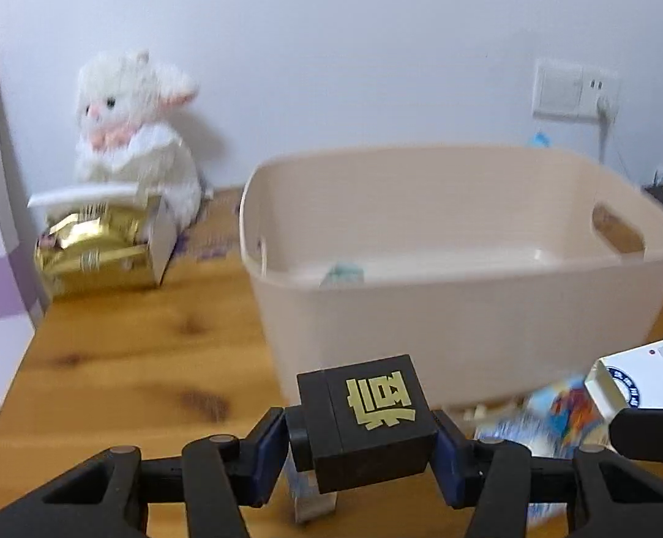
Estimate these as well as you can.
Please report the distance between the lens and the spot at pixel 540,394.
26.8cm.
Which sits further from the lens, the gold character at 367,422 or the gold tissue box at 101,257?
The gold tissue box.
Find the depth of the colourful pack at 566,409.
25.3cm.
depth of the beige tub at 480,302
22.2cm.
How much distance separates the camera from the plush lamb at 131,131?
47.2cm.
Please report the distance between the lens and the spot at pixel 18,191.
57.5cm.
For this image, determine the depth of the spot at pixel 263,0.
51.6cm.
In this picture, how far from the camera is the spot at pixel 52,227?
42.0cm.
